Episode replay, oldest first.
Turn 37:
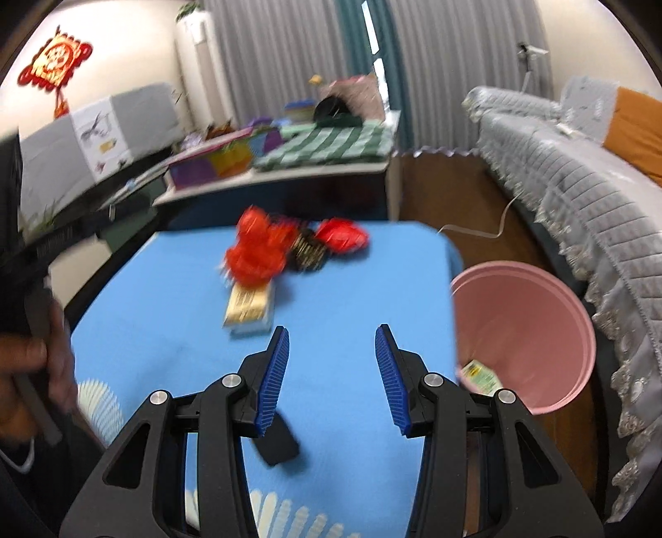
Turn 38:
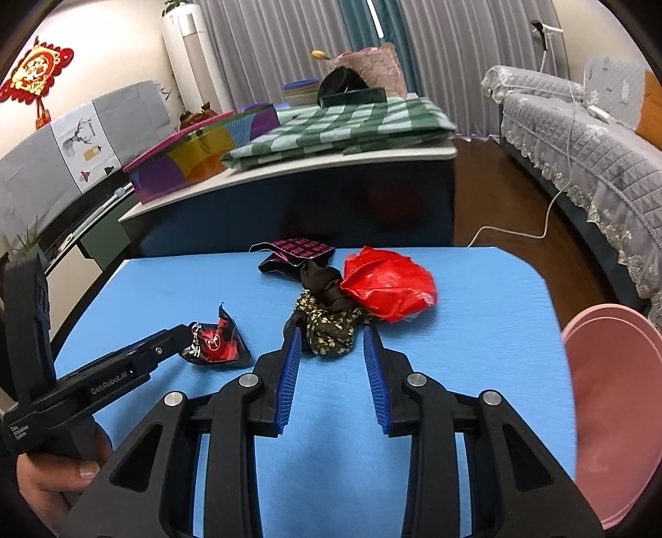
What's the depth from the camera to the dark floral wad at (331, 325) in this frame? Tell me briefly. About 17.8 centimetres.
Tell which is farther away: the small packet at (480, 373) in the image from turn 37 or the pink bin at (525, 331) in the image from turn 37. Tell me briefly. Probably the small packet.
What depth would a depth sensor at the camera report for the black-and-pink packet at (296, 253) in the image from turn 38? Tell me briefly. Looks like 24.3 centimetres.
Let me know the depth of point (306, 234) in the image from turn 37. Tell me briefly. Somewhere near 36.2 centimetres.
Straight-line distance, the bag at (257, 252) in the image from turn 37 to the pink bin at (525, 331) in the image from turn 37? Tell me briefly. Roughly 46.0 centimetres.
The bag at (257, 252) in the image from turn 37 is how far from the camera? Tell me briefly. Roughly 28.6 centimetres.
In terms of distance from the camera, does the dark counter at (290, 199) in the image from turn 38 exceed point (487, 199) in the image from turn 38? No
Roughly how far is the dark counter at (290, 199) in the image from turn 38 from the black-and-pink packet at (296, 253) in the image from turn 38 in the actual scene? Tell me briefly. I get 6.1 centimetres.
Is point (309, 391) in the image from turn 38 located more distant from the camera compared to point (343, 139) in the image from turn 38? No
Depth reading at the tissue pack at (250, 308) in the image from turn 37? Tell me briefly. Estimated at 28.1 centimetres.
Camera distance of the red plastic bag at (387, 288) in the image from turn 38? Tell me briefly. Its depth is about 17.9 centimetres.
